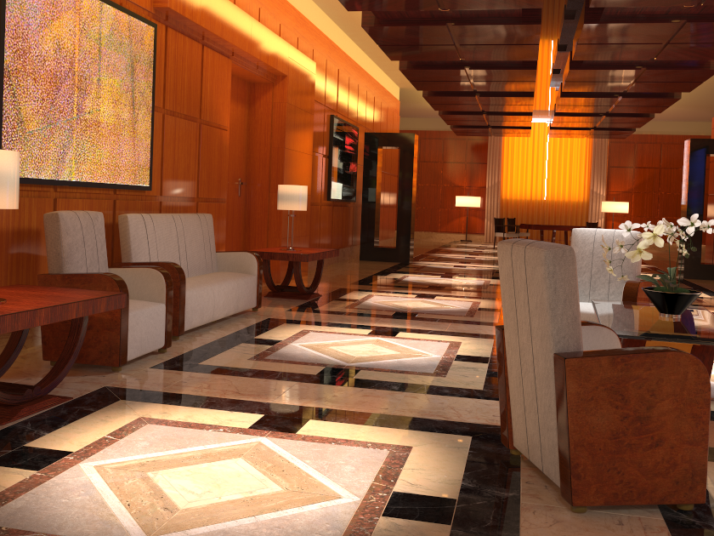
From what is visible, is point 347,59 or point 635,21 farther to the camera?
point 347,59

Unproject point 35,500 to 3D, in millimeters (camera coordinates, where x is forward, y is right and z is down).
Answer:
(2684, -1125, 811)

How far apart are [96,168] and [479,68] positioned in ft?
24.7

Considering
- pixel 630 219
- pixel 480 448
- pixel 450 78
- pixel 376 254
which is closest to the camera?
pixel 480 448

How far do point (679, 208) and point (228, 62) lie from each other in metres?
19.9

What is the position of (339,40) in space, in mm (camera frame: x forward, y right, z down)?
(13076, -307, -4008)

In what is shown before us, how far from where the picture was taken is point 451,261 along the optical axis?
608 inches

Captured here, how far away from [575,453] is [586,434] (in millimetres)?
78

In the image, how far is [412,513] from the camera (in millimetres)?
2711

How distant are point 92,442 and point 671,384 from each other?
238 centimetres

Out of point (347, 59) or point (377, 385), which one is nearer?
point (377, 385)

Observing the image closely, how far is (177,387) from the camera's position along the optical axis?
4330mm

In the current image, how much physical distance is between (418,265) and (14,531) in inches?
471

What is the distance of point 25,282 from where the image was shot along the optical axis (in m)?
5.09

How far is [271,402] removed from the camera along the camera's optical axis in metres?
4.09

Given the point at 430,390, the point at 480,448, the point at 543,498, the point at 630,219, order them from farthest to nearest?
the point at 630,219
the point at 430,390
the point at 480,448
the point at 543,498

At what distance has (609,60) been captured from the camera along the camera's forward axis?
436 inches

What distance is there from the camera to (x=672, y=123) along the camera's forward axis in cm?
2407

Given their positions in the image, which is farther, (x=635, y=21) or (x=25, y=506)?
(x=635, y=21)

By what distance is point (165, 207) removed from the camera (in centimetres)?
698

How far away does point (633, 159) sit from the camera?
79.9 ft

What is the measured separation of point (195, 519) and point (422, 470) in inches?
39.1

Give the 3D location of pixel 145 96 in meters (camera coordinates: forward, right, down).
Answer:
(6.37, -1.81, -1.47)
